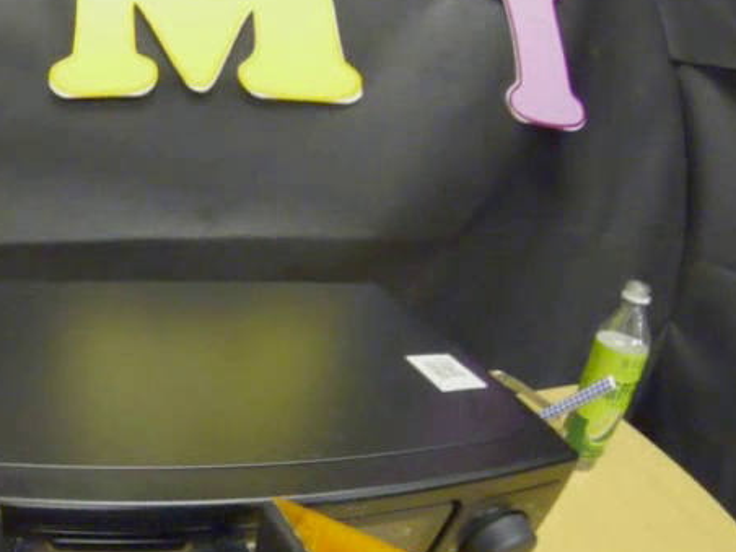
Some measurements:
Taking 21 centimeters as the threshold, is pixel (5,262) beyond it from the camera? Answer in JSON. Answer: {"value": true}
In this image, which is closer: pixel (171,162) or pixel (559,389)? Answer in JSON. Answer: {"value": "pixel (171,162)"}
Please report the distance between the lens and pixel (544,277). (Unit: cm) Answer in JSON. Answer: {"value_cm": 75.2}
